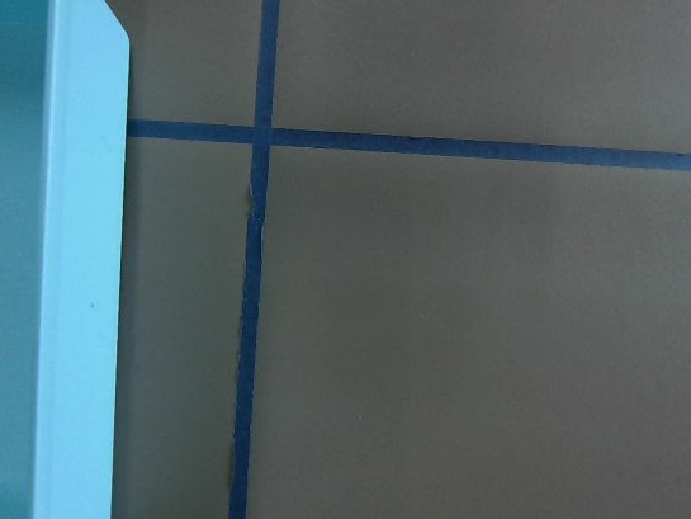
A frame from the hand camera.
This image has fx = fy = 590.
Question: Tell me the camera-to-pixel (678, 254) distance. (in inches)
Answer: around 13.5 in

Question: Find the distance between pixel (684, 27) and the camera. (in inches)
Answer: around 13.5 in

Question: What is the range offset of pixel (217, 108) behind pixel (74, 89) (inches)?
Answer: around 3.5 in

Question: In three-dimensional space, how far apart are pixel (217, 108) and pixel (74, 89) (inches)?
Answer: around 3.9 in

